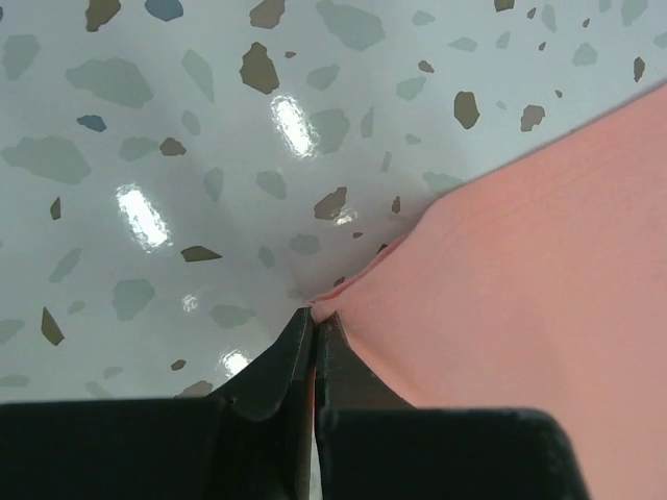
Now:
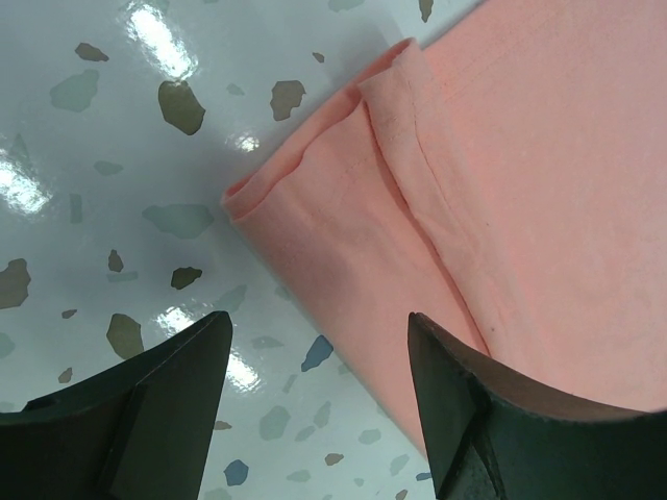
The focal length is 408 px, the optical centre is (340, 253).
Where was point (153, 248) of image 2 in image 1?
[422, 202]
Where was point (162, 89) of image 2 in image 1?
[458, 95]
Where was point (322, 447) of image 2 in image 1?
hidden
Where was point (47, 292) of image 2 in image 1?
[351, 215]
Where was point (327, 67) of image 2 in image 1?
[563, 101]
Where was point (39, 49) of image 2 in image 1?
[400, 60]
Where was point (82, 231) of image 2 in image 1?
[385, 178]
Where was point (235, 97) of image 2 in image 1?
[500, 110]
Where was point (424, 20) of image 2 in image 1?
[636, 80]
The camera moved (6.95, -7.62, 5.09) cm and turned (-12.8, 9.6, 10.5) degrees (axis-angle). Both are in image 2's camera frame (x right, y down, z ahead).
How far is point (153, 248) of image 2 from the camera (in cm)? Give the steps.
Same point in image 1: (422, 202)
Lens distortion: small
Corrected for the turn = (422, 202) rotated by (12.8, -9.6, -10.5) degrees = (336, 99)
Disparity in x = 336 − 153 = 183 px
Pixels from centre = 336 − 340 = -4 px
Depth = (focal length × move right − pixels from centre × move ahead) ÷ disparity = (408 × 6.95 − (-4) × 5.09) ÷ 183 = (2835.6 − (-20.36)) ÷ 183 = 2855.96 ÷ 183 = 15.6 cm
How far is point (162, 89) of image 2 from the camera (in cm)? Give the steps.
Same point in image 1: (458, 95)
Lens distortion: small
Corrected for the turn = (458, 95) rotated by (12.8, -9.6, -10.5) degrees = (355, -30)
Disparity in x = 355 − 162 = 193 px
Pixels from centre = 355 − 340 = 15 px
Depth = (focal length × move right − pixels from centre × move ahead) ÷ disparity = (408 × 6.95 − 15 × 5.09) ÷ 193 = (2835.6 − 76.35) ÷ 193 = 2759.25 ÷ 193 = 14.3 cm
